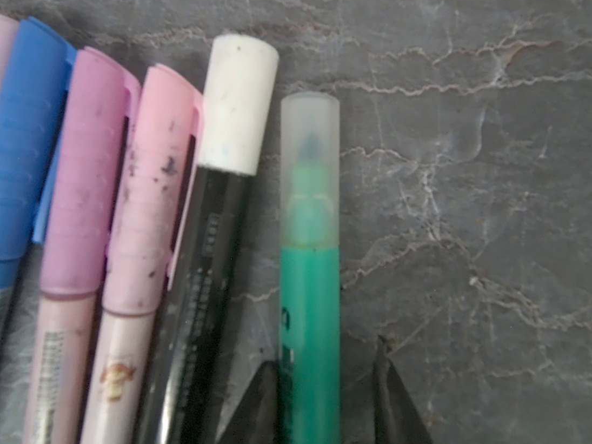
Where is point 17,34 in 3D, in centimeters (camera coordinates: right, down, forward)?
(-7.0, -4.5, 9.4)

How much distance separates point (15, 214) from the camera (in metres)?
0.100

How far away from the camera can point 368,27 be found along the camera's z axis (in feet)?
0.317

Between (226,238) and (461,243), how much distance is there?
6.2 centimetres

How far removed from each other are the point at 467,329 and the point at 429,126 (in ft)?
0.171

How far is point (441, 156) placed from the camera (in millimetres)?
97

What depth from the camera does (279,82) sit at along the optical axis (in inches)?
3.94

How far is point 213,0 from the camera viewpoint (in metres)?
0.100

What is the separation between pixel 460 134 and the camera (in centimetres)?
9.6

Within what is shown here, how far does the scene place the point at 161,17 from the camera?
0.335ft

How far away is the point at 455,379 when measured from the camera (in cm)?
10.0

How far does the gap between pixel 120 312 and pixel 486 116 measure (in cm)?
10.6

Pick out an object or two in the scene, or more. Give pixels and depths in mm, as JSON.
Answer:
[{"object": "green marker", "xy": [311, 301], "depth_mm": 87}]

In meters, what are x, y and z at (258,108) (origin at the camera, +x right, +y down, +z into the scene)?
(-0.009, -0.027, 0.091)

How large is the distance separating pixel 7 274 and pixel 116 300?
0.106 feet
